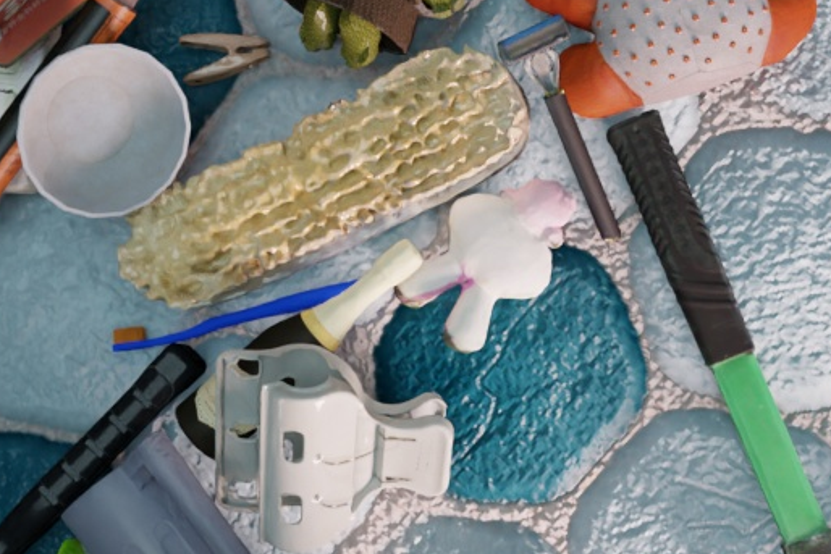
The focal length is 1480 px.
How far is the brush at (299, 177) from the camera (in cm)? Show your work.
Edge pixels: (135, 287), (516, 81)
Real span parallel to the image plane ≈ 27.1 cm
Span in the image = √((516 - 135)² + (287 - 81)²) = 433 px
Distance = focal length × real span / span in the image = 1480 × 27.1 / 433 = 92.6 cm
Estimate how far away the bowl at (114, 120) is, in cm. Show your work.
Edge pixels: (104, 43), (104, 218)
Real span parallel to the image plane ≈ 10.7 cm
Span in the image = 218 - 43 = 175 px
Distance = focal length × real span / span in the image = 1480 × 10.7 / 175 = 90.5 cm
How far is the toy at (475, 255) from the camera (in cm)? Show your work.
Edge pixels: (570, 195), (444, 336)
Real span parallel to the image plane ≈ 11.7 cm
Span in the image = √((570 - 444)² + (336 - 195)²) = 189 px
Distance = focal length × real span / span in the image = 1480 × 11.7 / 189 = 91.6 cm
